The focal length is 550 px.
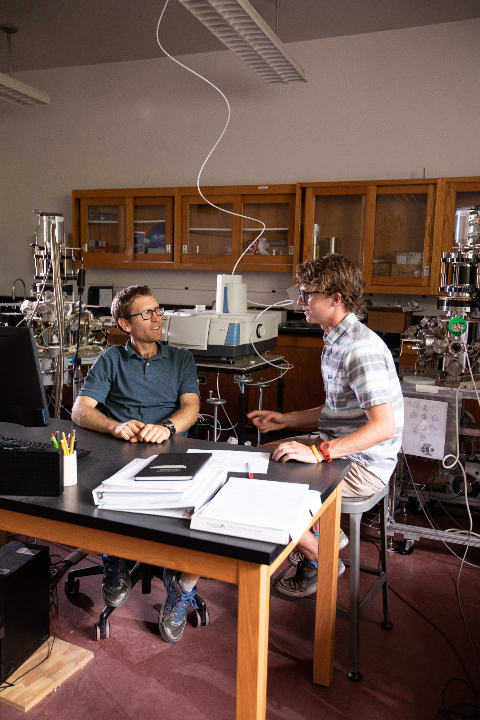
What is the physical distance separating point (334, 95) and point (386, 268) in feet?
4.92

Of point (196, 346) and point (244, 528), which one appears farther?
point (196, 346)

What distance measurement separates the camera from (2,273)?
5633 millimetres

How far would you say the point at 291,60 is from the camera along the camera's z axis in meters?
3.44

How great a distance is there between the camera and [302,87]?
14.3 ft

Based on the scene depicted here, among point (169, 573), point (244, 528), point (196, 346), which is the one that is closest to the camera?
point (244, 528)

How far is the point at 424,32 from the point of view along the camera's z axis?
3.99 metres

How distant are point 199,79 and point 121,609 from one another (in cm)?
430

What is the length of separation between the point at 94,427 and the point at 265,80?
308cm

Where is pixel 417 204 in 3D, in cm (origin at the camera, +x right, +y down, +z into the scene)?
(124, -108, 381)

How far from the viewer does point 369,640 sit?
1801 mm

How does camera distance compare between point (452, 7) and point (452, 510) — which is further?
point (452, 7)

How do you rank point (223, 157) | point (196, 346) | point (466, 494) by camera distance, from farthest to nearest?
point (223, 157)
point (196, 346)
point (466, 494)

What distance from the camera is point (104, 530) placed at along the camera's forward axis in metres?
1.08

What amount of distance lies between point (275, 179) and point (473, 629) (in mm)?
3631

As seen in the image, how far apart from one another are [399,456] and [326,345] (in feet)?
3.07

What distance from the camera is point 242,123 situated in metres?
4.59

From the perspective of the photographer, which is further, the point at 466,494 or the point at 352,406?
the point at 466,494

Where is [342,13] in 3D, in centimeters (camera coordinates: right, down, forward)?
(72, -243, 384)

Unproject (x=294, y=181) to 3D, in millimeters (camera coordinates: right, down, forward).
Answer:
(448, -1465, 4477)

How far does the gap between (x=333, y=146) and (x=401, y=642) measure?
12.0ft

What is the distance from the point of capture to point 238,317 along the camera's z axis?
271 centimetres

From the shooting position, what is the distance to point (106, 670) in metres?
1.63
